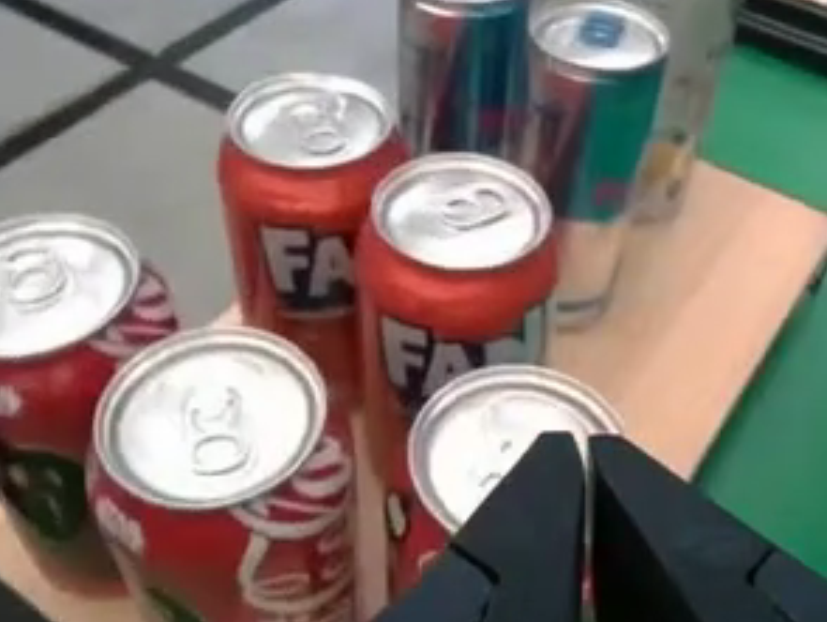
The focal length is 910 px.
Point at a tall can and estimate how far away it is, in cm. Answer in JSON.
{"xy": [43, 294], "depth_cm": 23.5}
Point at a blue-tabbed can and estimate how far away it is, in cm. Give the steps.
Pixel: (597, 43)
Edge pixels: (519, 154), (636, 167)
Size in the image = √((636 − 519)² + (167 − 154)²) = 118 px
True size ≈ 4.6 cm
Distance from the camera = focal length × true size / size in the image = 910 × 4.6 / 118 = 35.5 cm
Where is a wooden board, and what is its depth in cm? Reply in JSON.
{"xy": [724, 265], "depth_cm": 45.5}
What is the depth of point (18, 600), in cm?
16.7
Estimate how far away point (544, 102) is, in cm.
34.1
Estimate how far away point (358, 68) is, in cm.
196.2
